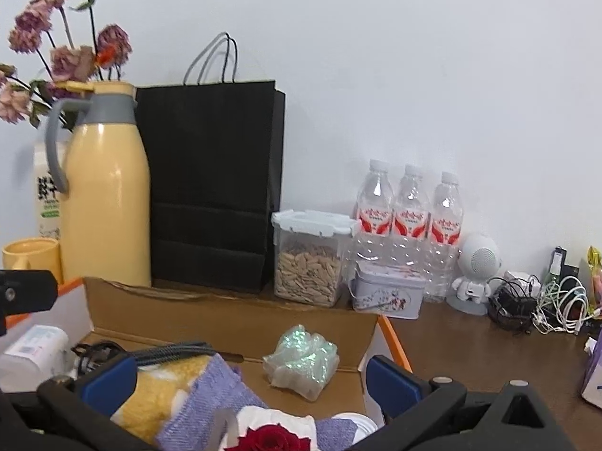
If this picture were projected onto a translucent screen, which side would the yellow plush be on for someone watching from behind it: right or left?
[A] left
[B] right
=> [B]
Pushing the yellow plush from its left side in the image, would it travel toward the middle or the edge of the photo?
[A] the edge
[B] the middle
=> [B]
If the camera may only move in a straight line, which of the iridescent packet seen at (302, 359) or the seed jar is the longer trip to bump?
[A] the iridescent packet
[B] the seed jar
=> [B]
